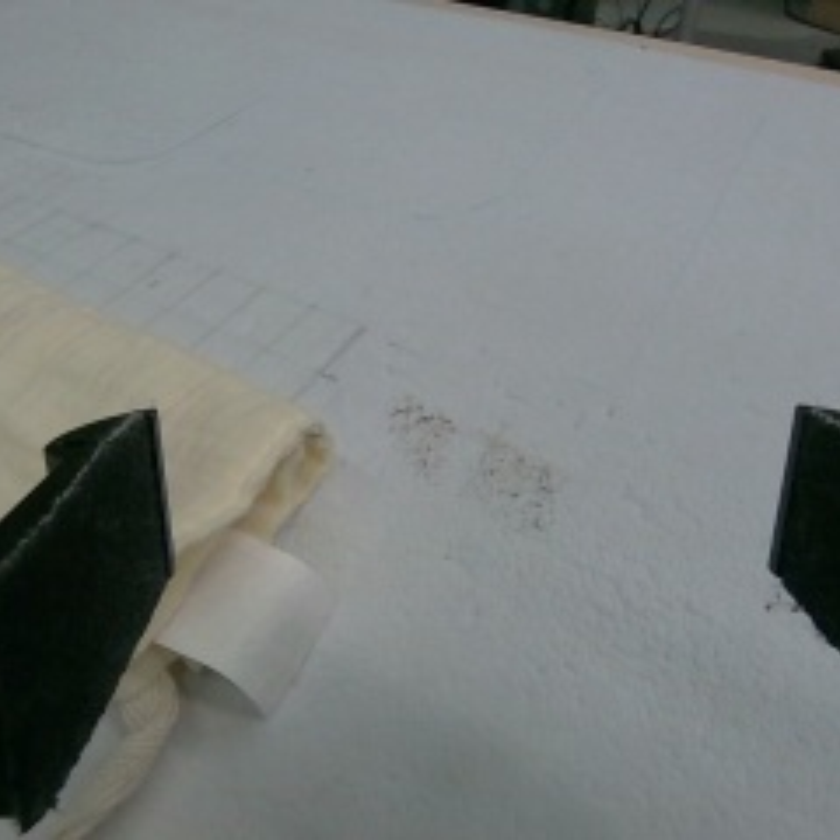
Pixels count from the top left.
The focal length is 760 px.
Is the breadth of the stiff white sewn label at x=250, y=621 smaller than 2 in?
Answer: Yes.
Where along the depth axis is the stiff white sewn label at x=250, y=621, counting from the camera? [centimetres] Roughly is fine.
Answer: About 16 cm.
